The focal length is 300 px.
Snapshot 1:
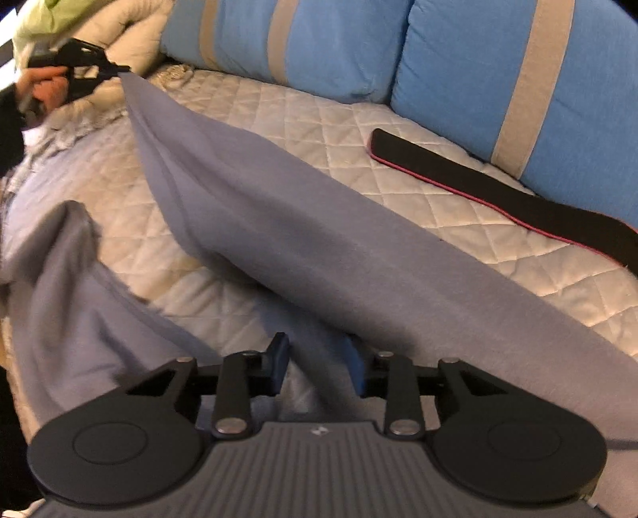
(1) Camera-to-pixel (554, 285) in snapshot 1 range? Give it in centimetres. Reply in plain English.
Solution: Measured from the camera, pixel (554, 285) in snapshot 1 is 19.9 cm away.
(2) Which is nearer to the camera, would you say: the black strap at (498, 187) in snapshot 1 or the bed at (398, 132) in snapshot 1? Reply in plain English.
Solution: Between the black strap at (498, 187) in snapshot 1 and the bed at (398, 132) in snapshot 1, the one closer to the camera is the black strap.
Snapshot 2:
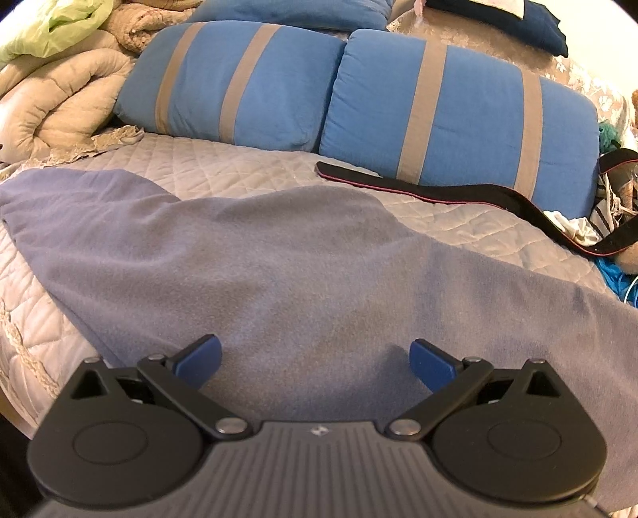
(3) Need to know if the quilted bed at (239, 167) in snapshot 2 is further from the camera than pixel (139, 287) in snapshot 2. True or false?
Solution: True.
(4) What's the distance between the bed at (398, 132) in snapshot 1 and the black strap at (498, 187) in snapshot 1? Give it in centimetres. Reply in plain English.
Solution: The straight-line distance between the bed at (398, 132) in snapshot 1 and the black strap at (498, 187) in snapshot 1 is 14.0 cm.
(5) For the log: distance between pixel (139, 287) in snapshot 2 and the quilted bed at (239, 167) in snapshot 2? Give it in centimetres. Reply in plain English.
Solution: The actual distance between pixel (139, 287) in snapshot 2 and the quilted bed at (239, 167) in snapshot 2 is close to 31.7 cm.
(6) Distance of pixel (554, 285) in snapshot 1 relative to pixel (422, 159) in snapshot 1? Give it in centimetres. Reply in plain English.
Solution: In the real scene, pixel (422, 159) in snapshot 1 and pixel (554, 285) in snapshot 1 are separated by 18.7 cm, point to point.
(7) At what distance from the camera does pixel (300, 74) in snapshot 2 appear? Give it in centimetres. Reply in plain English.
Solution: Pixel (300, 74) in snapshot 2 sits 52.2 cm from the camera.
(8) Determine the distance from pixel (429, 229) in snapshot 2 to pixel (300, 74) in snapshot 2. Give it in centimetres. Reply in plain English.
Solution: The straight-line distance between pixel (429, 229) in snapshot 2 and pixel (300, 74) in snapshot 2 is 42.9 cm.
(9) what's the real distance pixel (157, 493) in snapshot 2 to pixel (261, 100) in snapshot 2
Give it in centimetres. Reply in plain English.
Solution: As the crow flies, pixel (157, 493) in snapshot 2 to pixel (261, 100) in snapshot 2 is 64.3 cm.
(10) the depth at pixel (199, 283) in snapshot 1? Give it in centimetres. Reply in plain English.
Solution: Pixel (199, 283) in snapshot 1 appears at a camera distance of 20.5 cm.
